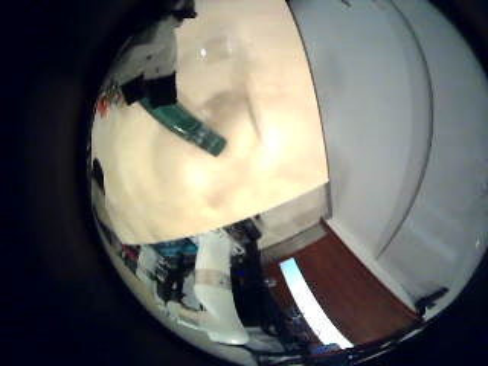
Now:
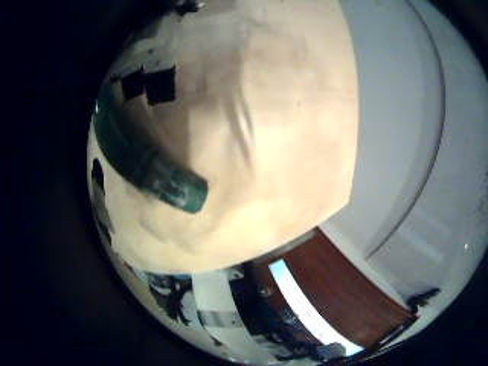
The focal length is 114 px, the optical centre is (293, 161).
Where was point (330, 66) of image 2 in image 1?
[286, 81]
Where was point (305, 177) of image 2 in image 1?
[279, 151]
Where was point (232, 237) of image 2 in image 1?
[233, 191]
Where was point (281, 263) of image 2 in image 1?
[292, 262]
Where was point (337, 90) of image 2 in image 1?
[294, 94]
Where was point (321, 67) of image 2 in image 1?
[280, 83]
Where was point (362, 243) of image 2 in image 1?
[372, 241]
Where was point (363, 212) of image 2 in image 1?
[370, 208]
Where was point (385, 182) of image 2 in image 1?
[386, 174]
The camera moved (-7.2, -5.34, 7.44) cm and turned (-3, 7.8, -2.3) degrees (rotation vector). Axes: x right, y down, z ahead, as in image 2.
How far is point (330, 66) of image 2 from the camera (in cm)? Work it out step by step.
Match in image 1: (286, 81)
Lens distortion: too large to triangulate
Depth by eye ≈ 10.1 cm
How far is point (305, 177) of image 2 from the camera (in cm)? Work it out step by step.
Match in image 1: (279, 151)
Lens distortion: small
Corrected for the turn = (279, 151) rotated by (3, -7.8, 2.3) degrees = (263, 144)
Parallax in x = 263 - 305 = -42 px
Pixels from centre = 263 - 293 = -30 px
Depth = (focal length * move right - pixels from centre * move ahead) / parallax = (114 * (-7.2) - (-30) * 7.44) / (-42) = (-820.8 - (-223.2)) / (-42) = -597.6 / (-42) = 14.2 cm
